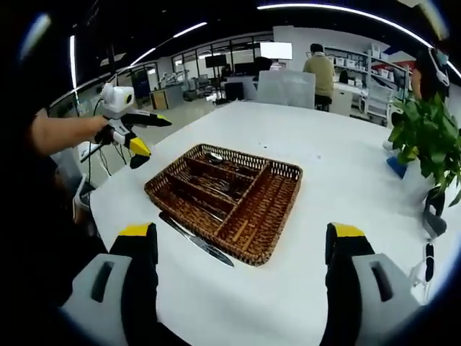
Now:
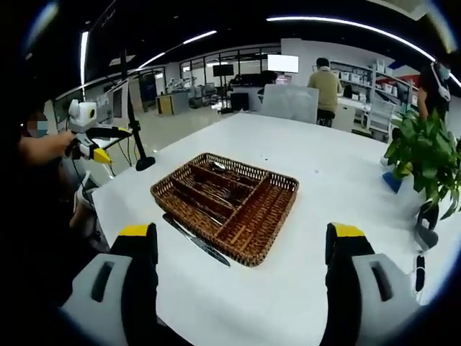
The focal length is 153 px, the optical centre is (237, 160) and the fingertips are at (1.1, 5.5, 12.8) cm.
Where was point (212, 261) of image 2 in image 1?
[214, 261]
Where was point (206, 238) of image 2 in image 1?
[205, 237]
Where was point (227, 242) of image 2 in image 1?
[229, 240]
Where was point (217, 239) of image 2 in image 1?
[218, 238]
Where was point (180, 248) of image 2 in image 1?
[180, 248]
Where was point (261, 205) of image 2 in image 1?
[263, 196]
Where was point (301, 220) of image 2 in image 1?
[306, 210]
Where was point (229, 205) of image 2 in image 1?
[229, 198]
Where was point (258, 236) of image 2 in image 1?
[263, 232]
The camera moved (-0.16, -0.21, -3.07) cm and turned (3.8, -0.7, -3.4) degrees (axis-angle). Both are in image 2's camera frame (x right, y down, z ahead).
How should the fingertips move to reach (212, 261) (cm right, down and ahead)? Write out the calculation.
In image 1: (214, 261)
Lens distortion: too large to triangulate
Depth by eye ≈ 25.7 cm
Right of the camera ≈ -5.3 cm
Down from the camera ≈ 20.5 cm
Offset = (right, down, depth) - fingertips = (-5.3, 20.5, 25.7) - (1.1, 5.5, 12.8) = (-6.4, 15.0, 12.9) cm
Between the fingers? no
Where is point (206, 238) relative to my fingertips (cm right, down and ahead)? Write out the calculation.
In image 1: (205, 237)
Lens distortion: too large to triangulate
Depth by eye ≈ 27.9 cm
Right of the camera ≈ -6.5 cm
Down from the camera ≈ 15.8 cm
Offset = (right, down, depth) - fingertips = (-6.5, 15.8, 27.9) - (1.1, 5.5, 12.8) = (-7.6, 10.3, 15.1) cm
Between the fingers? no
